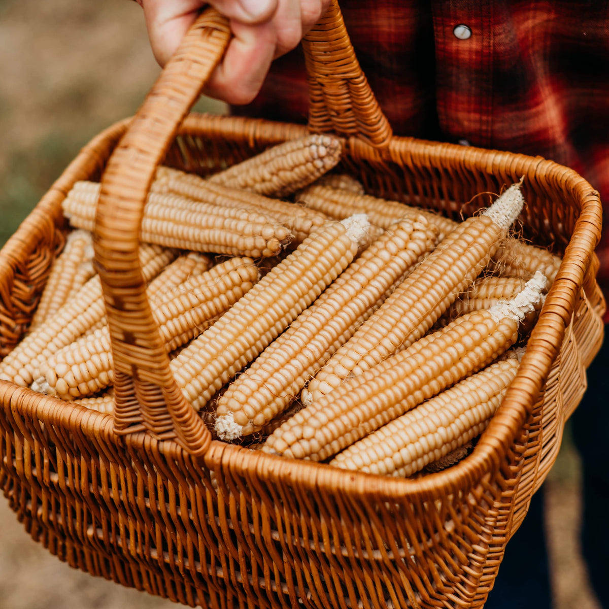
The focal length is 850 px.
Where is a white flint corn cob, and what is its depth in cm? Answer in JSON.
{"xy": [404, 380], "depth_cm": 46.9}
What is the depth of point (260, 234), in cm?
52.4
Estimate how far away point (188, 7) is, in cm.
42.8
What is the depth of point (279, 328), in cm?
51.6
